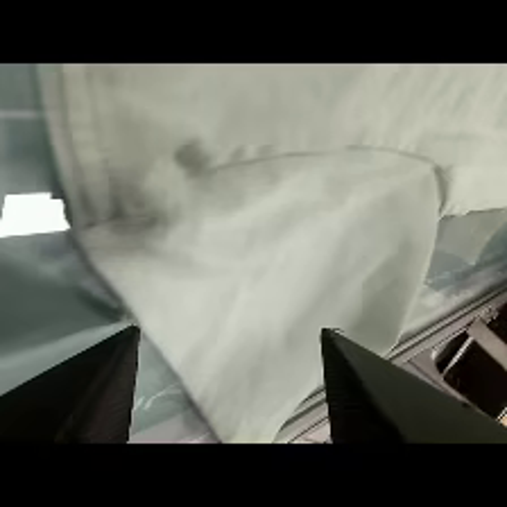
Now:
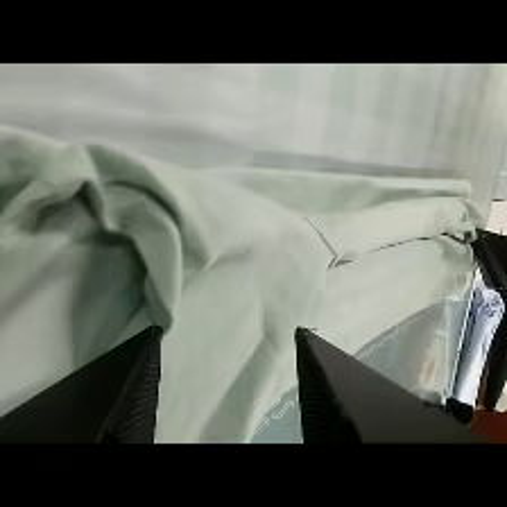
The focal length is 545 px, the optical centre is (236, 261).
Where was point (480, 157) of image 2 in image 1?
out of view
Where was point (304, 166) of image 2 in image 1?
out of view
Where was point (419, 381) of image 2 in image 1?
out of view
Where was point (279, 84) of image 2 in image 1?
out of view
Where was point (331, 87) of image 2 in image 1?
out of view
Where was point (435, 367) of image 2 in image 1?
out of view
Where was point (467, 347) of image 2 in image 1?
out of view
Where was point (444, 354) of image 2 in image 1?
out of view
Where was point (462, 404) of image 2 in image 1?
out of view
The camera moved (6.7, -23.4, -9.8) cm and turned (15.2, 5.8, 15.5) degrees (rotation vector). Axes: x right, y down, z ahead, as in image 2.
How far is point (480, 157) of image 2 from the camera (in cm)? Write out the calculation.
Match in image 1: out of view, so can't triangulate
Depth by eye: about 70.4 cm
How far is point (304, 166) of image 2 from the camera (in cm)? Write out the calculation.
Match in image 1: out of view, so can't triangulate
Depth by eye: about 32.7 cm
